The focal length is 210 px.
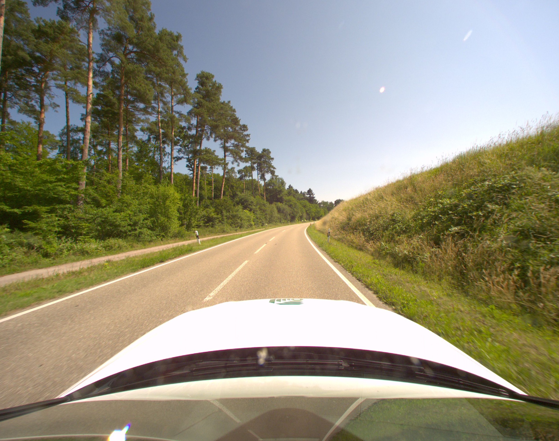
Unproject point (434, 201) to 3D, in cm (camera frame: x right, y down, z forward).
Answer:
(615, -70, 850)

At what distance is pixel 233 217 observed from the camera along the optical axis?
4492 centimetres

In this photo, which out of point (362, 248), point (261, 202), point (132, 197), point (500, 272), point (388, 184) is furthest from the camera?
point (261, 202)

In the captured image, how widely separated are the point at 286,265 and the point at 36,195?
16051 millimetres

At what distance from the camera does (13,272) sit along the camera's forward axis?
8610mm

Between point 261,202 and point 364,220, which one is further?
point 261,202

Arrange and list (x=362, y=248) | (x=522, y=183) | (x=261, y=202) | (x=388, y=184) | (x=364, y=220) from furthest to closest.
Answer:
(x=261, y=202), (x=388, y=184), (x=364, y=220), (x=362, y=248), (x=522, y=183)

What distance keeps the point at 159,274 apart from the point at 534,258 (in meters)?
8.52

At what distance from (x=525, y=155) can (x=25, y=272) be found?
19.9 m

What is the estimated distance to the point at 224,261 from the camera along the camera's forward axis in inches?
316

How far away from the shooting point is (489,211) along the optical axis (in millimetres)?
5877

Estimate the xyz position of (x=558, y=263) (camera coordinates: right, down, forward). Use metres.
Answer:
(4.77, 0.75, 3.63)

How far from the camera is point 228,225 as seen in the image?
41.6 meters

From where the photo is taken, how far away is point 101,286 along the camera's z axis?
16.4 ft

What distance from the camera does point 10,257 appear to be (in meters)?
9.69

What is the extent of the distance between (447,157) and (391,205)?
398cm

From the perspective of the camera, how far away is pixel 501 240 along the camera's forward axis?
4575mm

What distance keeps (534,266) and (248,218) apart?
154 ft

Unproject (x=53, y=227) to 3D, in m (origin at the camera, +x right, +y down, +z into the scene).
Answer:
(-12.79, 0.47, 11.63)

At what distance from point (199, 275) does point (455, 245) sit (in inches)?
278

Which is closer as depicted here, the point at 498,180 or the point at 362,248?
the point at 498,180

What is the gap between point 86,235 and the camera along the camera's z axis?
14.3m

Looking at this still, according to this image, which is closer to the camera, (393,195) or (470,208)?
(470,208)
